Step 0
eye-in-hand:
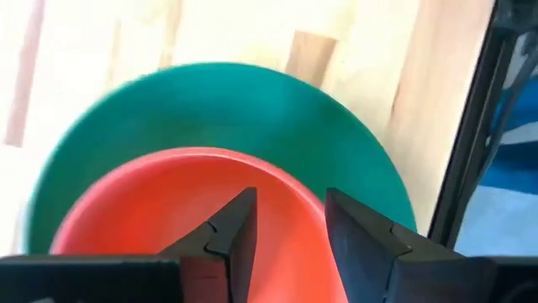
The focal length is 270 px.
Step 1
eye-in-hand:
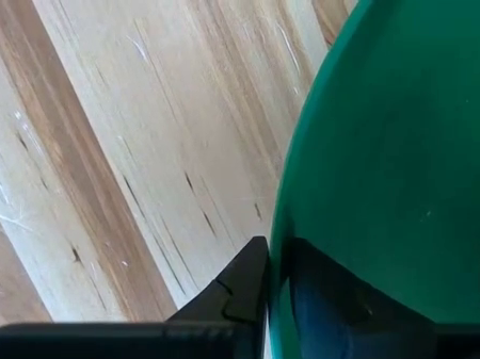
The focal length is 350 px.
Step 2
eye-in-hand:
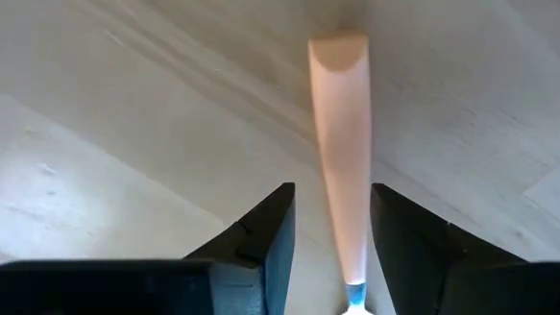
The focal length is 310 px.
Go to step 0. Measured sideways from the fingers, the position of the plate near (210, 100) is 5.1 cm to the left.
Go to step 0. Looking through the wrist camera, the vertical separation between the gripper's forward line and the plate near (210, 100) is 2.6 cm up.
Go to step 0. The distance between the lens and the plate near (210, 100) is 18.4 cm.
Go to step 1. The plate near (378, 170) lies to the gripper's right.
